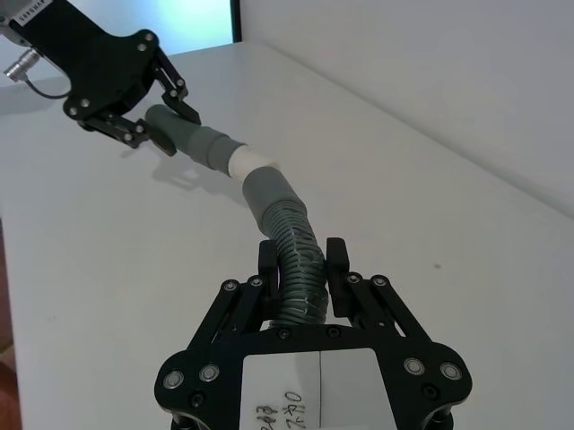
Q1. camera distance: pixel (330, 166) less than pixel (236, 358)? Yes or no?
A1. no

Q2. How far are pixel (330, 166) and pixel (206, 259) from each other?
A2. 16.6 cm

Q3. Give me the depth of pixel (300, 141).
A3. 41.6 cm

